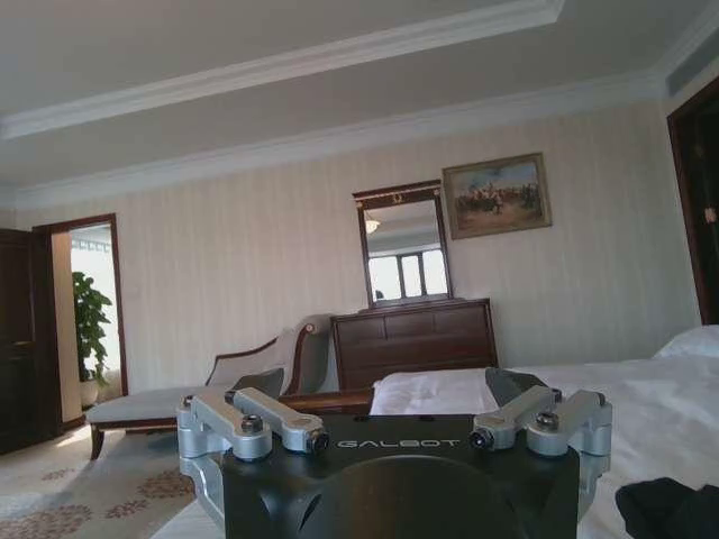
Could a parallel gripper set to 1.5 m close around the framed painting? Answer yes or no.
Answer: Yes
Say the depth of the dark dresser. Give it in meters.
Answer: 3.10 m
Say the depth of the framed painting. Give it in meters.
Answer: 3.53 m
